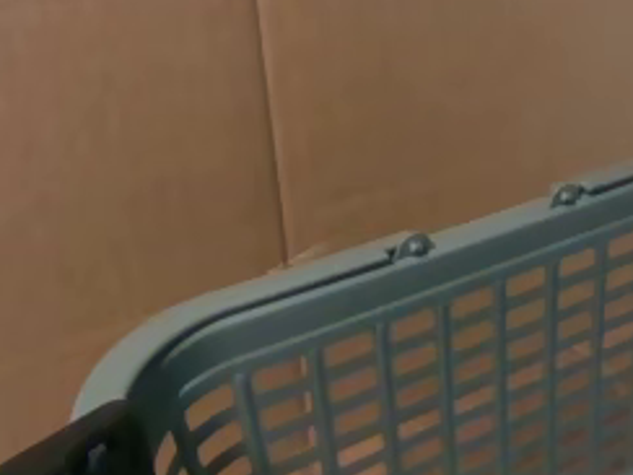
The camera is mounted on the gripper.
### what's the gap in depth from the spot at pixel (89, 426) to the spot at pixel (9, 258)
Roughly 39.4 centimeters.

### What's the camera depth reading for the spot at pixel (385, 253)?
Its depth is about 41.6 centimeters.

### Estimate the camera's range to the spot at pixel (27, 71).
The spot at pixel (27, 71) sits about 44.3 centimeters away.

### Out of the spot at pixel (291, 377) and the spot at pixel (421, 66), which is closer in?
The spot at pixel (291, 377), I think.

